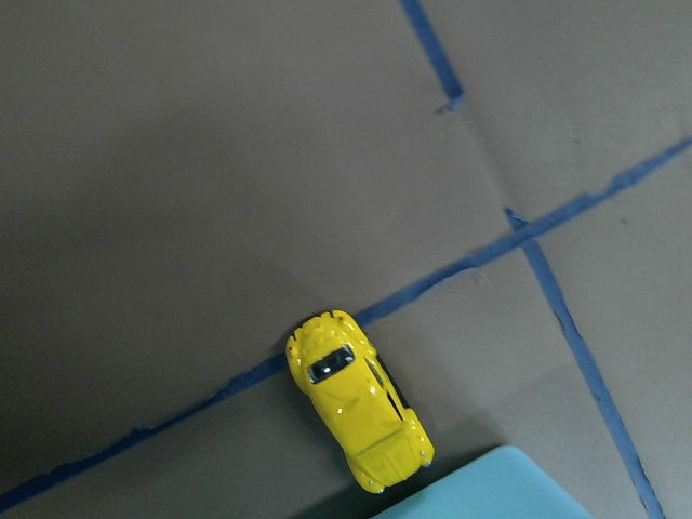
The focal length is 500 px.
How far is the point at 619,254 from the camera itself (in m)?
0.301

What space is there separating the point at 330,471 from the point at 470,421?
0.090m

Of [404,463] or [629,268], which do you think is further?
[629,268]

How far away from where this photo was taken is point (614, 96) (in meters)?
0.289

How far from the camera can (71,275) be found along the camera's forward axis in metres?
0.278

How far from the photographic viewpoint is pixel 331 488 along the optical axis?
301mm

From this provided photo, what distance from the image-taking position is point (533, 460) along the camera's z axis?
30.8 cm

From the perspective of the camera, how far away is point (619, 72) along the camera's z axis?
0.288 meters

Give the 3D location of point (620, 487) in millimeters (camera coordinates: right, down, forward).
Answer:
(174, 146, 317)

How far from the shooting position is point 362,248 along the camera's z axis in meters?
0.288

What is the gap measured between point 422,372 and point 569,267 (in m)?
0.108

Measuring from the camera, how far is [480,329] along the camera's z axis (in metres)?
0.299

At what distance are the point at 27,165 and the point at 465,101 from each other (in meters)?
0.244

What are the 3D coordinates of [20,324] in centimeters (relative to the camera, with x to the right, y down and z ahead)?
(-18.4, 3.8, 28.0)

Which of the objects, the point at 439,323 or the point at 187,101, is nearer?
the point at 187,101

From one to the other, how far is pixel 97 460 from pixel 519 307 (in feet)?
0.864

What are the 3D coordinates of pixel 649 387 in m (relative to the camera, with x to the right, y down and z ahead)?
(0.189, 0.081, 0.312)

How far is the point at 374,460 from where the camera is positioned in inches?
10.57

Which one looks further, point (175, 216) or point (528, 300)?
point (528, 300)

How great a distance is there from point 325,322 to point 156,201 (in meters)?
0.116

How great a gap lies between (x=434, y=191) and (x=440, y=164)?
0.016 m
